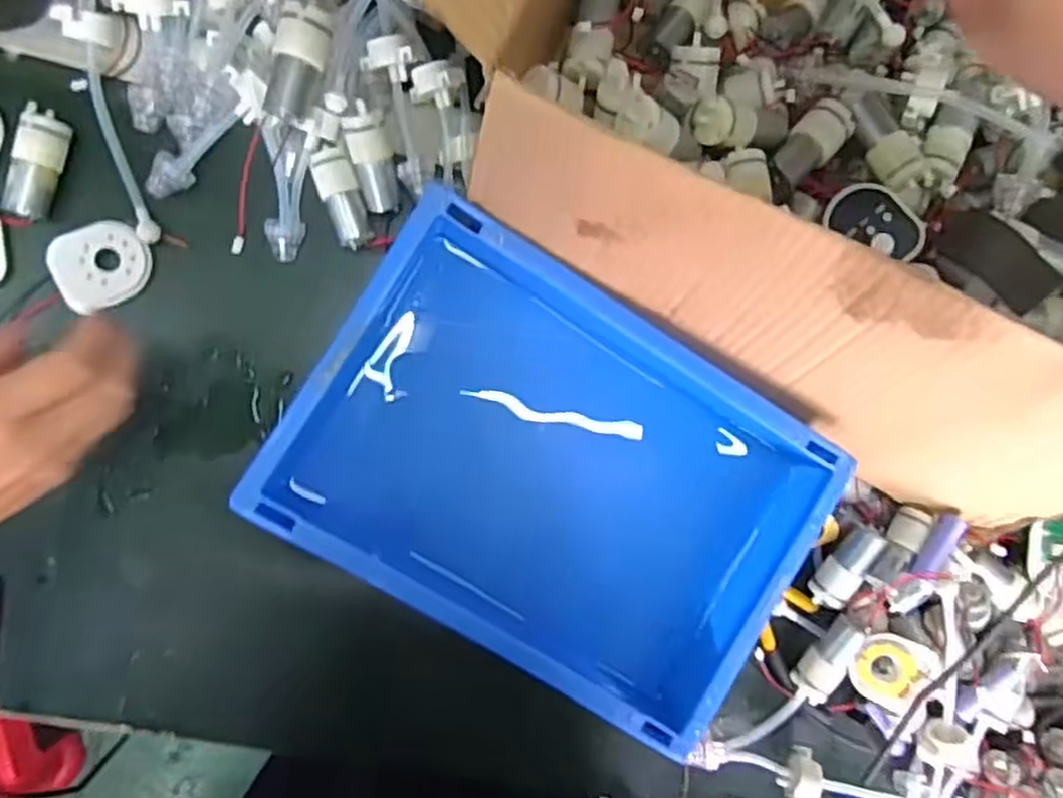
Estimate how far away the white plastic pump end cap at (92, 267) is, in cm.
46.8
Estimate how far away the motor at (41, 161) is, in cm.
45.8
